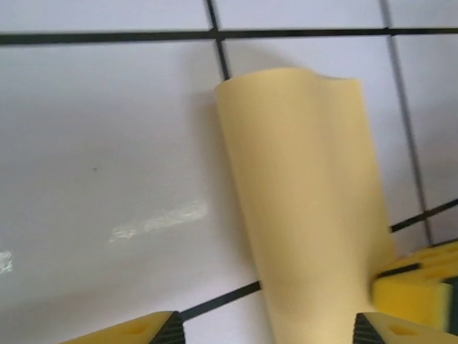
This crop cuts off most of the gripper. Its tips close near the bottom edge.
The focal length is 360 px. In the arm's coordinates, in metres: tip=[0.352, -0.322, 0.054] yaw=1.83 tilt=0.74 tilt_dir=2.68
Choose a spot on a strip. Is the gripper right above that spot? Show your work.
Strip: pixel (301, 188)
Going straight down, the gripper lands at: (206, 298)
Error right in the picture ≈ 0.034 m
Error up in the picture ≈ 0.042 m
Picture right, in the arm's axes = (cos(yaw), sin(yaw)) = (cos(1.83), sin(1.83)) = (-0.256, 0.967)
Picture up, in the arm's axes = (-sin(yaw), cos(yaw)) = (-0.967, -0.256)
Move = error right * picture right + error up * picture up = 0.034 * (-0.256, 0.967) + 0.042 * (-0.967, -0.256) = (-0.049, 0.022) m
New position = tip + move = (0.352, -0.322) + (-0.049, 0.022) = (0.303, -0.300) m
Length of the move = sqrt((-0.049)^2 + 0.022^2) = 0.054 m
Lined up (within 0.02 m)? 0.054 >= 0.02, so no
